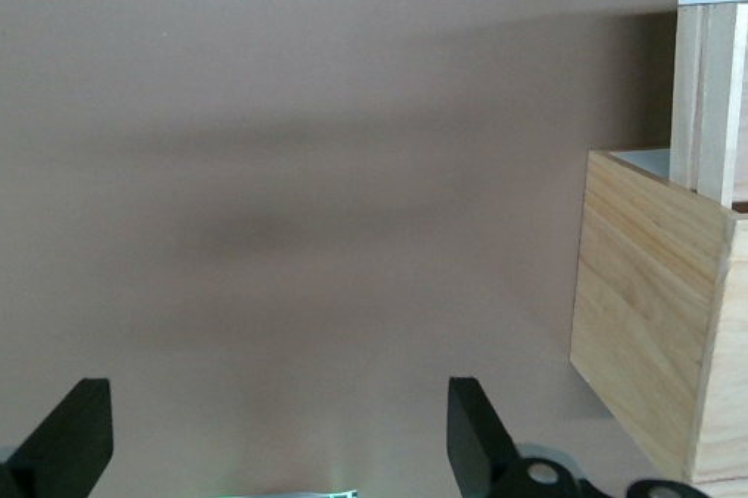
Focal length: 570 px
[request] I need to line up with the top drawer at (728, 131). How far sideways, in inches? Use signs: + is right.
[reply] +12.3
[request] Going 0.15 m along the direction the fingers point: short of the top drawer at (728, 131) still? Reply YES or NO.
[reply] YES
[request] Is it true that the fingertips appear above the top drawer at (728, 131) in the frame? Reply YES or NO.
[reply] NO
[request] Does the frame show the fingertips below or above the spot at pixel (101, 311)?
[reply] below
